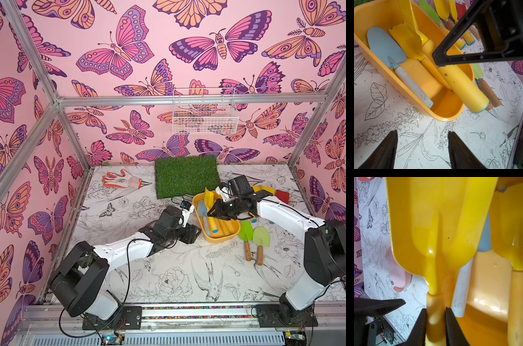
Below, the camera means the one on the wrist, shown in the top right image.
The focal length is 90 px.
### Pixel (470, 57) is it farther from camera than the blue trowel at (385, 45)? Return a boolean.
False

### From where this photo was taken, how far away is pixel (452, 25) in cm? A rough figure will do. Don't use digits.
Thirty-four centimetres

### How far from the camera would you say pixel (387, 8) is in cm? A rough figure will do. Don't use digits.
Eighteen centimetres

### Find the distance between the blue trowel at (385, 45) and pixel (394, 62). Report lengths in cm. A rough figure will do. Don't use digits.
Four centimetres

### Say whether pixel (482, 83) is located less than 20 centimetres from the camera that shot this. Return a boolean.
False

### Could you estimate how far pixel (495, 27) is from the camera in cm? A rough figure will do. Don't use digits.
Eight centimetres

### what depth is pixel (394, 62) at
Report lengths in cm. A rough figure will do. Don't use digits.
Eighteen centimetres

### please estimate depth for pixel (486, 140)
Report lengths in cm. A rough figure will do. Don't use digits.
Twenty-eight centimetres

